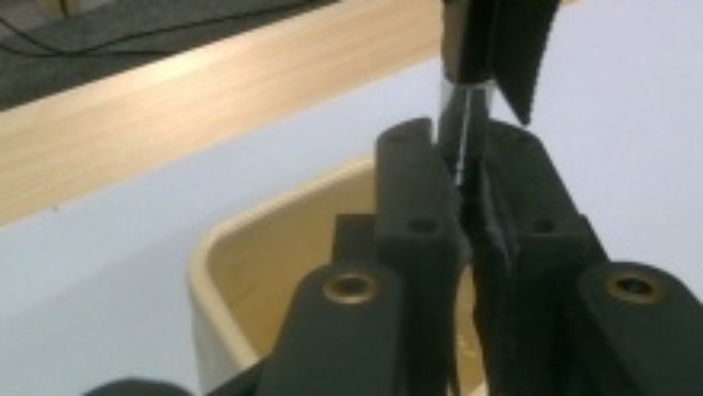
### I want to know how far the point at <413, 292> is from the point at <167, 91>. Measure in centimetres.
Roughly 36.5 cm.

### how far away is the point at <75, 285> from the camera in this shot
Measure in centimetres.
Roughly 30.2 cm.

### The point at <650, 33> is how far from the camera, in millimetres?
Roughly 464 mm.

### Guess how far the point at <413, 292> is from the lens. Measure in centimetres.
Roughly 7.9 cm.

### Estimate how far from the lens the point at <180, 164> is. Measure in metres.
Roughly 0.350 m.

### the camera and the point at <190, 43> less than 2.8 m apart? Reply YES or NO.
YES.

